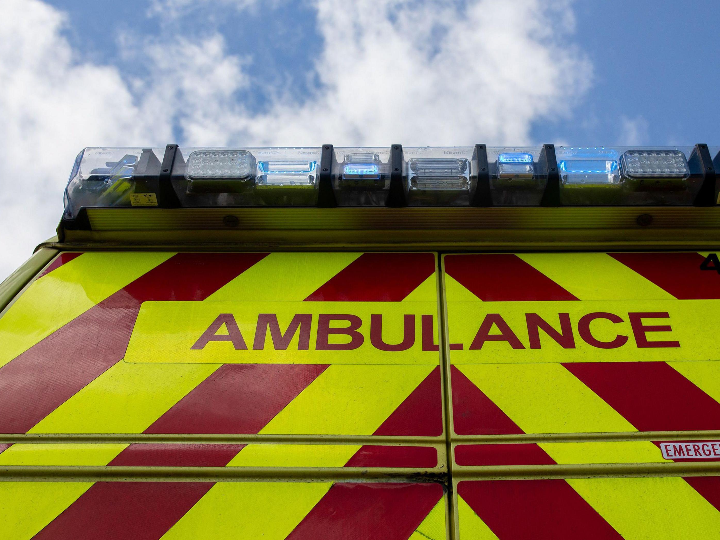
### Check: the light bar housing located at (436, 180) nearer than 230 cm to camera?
Yes

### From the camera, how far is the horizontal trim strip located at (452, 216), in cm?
I'd say 149.5 cm.

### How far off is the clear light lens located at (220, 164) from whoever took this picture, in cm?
The camera is 146.3 cm from the clear light lens located at (220, 164).

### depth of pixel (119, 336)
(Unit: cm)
Depth: 127.5 cm.

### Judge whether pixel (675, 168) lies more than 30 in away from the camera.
Yes

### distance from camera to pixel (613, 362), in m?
Pixel (613, 362) sits about 1.244 m away.

